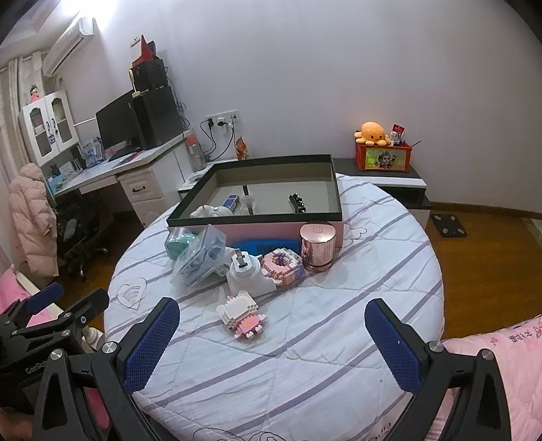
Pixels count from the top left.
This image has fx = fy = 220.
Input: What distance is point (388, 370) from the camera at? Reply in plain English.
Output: It's 157 millimetres away.
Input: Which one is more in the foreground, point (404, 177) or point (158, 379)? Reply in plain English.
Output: Point (158, 379), by the look of it.
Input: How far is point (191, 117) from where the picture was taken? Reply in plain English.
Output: Roughly 1397 millimetres.
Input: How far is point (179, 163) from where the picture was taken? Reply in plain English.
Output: 1323 millimetres, roughly.
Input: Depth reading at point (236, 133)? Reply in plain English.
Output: 1427 millimetres, roughly.
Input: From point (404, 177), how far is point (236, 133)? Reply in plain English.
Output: Around 1107 millimetres.
